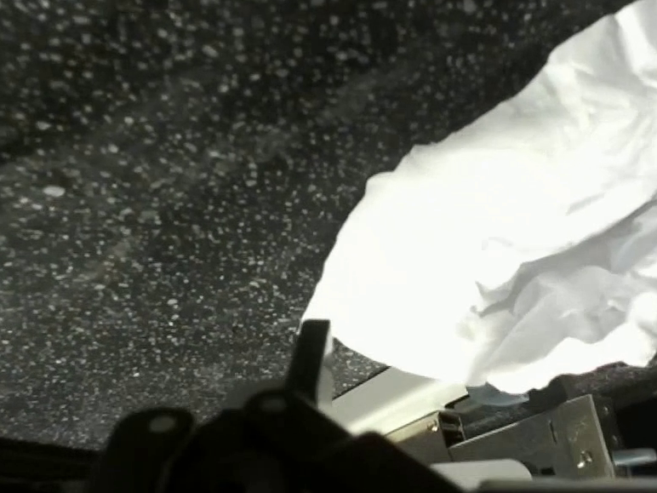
Input: Would you say the spot at <496, 109> sits under 0.3m away from the camera? (Y/N)
Output: Y.
Input: What is the depth value of the spot at <465, 62>?
Output: Approx. 0.16m.
Input: Give me the range from the camera to the spot at <348, 28>.
Output: Approx. 0.14m.
Input: Need depth of the spot at <65, 168> from the camera.
Output: Approx. 0.17m.
Input: At what distance from the camera does the spot at <356, 104> appear?
Output: Approx. 0.17m.
